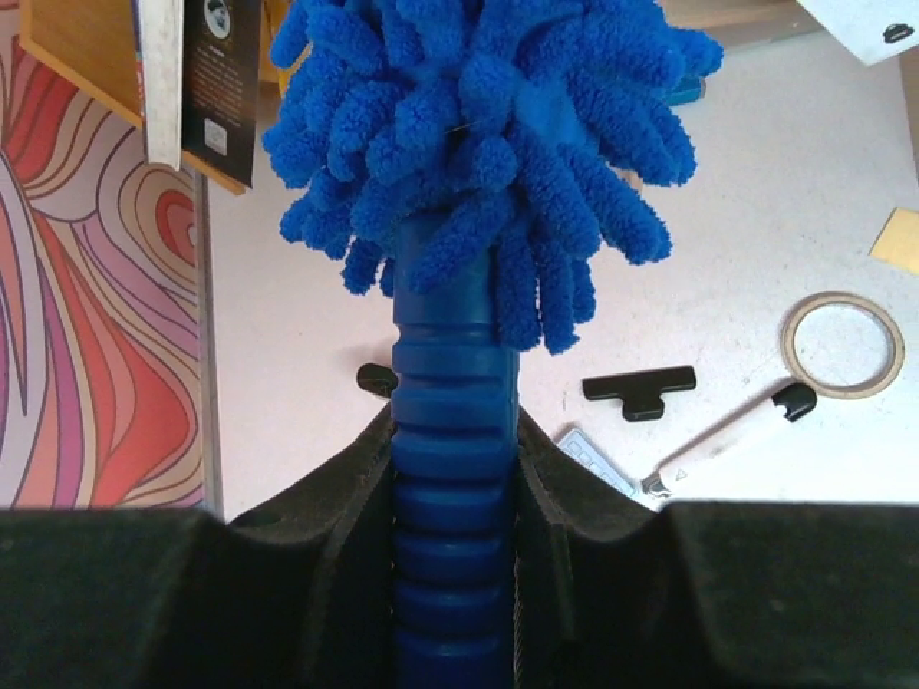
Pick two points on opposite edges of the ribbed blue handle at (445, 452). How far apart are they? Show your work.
Physical span ≈ 2.3 cm
Edge pixels: (392, 452), (516, 452)
Apparent span = 516 - 392 = 124 px
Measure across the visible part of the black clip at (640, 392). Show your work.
Physical span ≈ 4.5 cm
Edge pixels: (637, 371), (644, 420)
Apparent span = √((644 - 637)² + (420 - 371)²) = 49 px
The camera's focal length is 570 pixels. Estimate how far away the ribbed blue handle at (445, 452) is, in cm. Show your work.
Depth = focal length · physical span / apparent span = 570 · 2.3 / 124 = 10.6 cm
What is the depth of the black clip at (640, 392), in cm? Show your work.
Depth = focal length · physical span / apparent span = 570 · 4.5 / 49 = 52.3 cm
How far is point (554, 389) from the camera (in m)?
0.546
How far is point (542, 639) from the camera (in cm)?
7.7
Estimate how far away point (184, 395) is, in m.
0.681
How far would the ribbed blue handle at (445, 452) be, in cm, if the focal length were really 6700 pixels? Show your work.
Depth = focal length · physical span / apparent span = 6700 · 2.3 / 124 = 124.3 cm
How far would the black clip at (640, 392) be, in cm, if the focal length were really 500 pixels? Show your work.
Depth = focal length · physical span / apparent span = 500 · 4.5 / 49 = 45.9 cm
